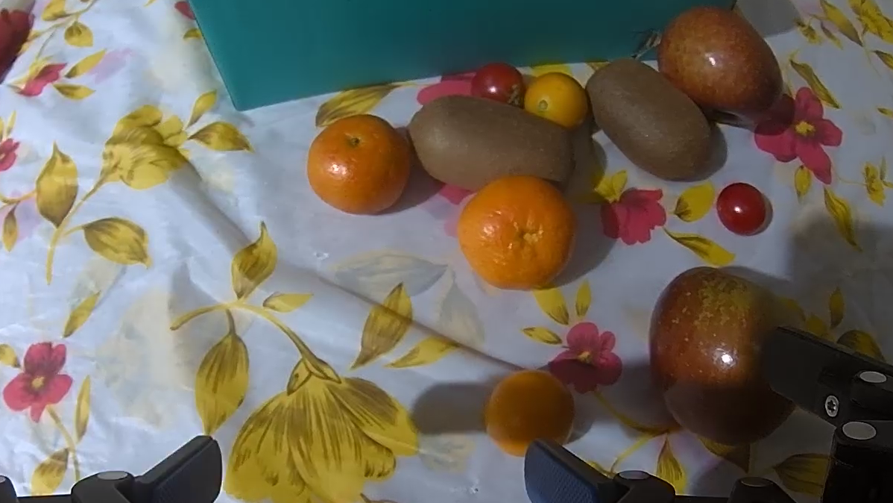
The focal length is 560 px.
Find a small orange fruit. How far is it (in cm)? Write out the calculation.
Location: (528, 409)
Edges: (485, 423), (572, 398)
Size in pixels = sqrt((572 - 485)^2 + (423 - 398)^2) = 91 px
Real size: about 3.3 cm
Distance = focal length * real size / size in pixels = 560 * 3.3 / 91 = 20.3 cm
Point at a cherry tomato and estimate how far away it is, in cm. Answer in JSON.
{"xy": [499, 82], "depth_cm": 24.3}
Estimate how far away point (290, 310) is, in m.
0.23
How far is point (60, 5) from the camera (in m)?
0.34
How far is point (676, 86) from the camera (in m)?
0.22
